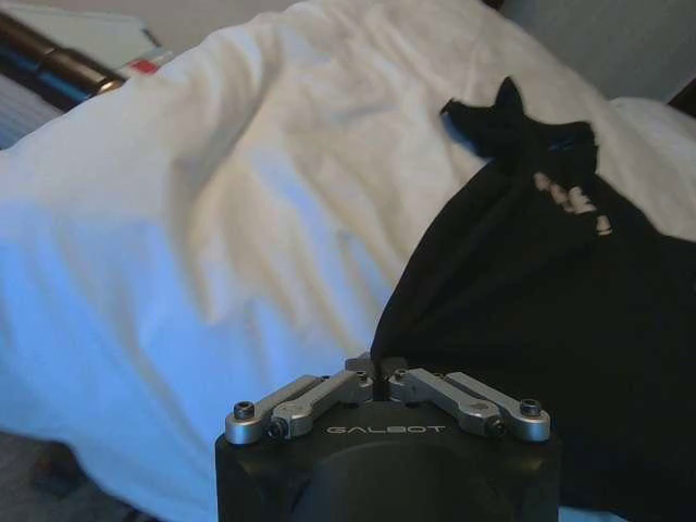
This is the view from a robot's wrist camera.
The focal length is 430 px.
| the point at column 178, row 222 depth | 278 mm. |
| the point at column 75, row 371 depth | 238 mm. |
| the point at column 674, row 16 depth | 2999 mm. |
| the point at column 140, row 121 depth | 304 mm. |
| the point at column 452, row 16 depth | 1035 mm. |
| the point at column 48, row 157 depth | 260 mm. |
